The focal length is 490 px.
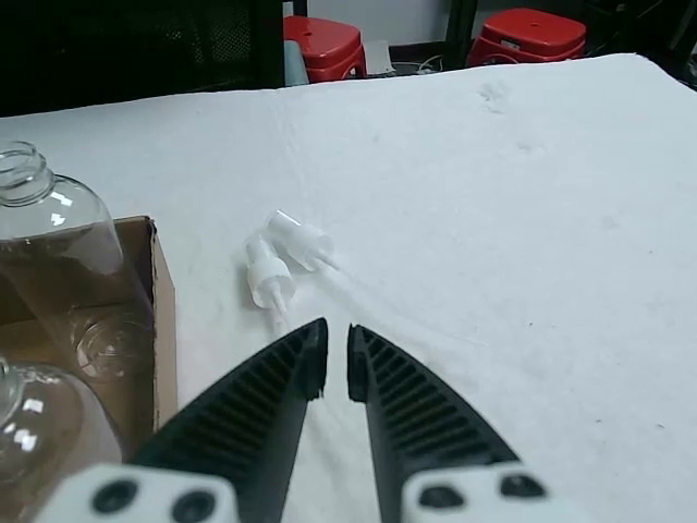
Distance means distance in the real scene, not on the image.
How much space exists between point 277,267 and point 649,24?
67.58 inches

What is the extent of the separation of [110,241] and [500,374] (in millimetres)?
200

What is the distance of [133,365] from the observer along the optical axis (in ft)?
0.837

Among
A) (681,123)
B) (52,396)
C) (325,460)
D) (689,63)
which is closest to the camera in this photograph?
(52,396)

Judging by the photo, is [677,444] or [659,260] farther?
[659,260]

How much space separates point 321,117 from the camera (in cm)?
44.2

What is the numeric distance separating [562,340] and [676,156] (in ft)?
0.749

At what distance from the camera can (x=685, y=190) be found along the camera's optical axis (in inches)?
14.47

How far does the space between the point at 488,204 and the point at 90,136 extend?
1.088 feet

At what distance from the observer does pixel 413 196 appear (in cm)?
36.4

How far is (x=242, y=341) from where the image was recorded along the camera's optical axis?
0.276 m

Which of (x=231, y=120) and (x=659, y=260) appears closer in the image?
(x=659, y=260)

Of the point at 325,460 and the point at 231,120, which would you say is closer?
the point at 325,460

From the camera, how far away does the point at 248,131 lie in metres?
0.427

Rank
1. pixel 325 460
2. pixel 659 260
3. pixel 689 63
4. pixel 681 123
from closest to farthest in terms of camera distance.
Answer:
pixel 325 460 → pixel 659 260 → pixel 681 123 → pixel 689 63

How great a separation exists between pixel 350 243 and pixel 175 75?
1.026ft

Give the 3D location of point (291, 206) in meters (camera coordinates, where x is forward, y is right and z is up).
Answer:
(0.357, -0.037, 0.035)

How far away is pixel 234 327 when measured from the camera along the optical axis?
0.928ft

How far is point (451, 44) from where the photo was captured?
5.520 feet

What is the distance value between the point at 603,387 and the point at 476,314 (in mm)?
73

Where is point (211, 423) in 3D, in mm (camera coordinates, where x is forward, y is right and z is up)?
(97, -26, -33)

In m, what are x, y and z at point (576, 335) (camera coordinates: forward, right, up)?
(0.279, 0.132, -0.045)

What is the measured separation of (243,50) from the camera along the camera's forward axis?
512mm
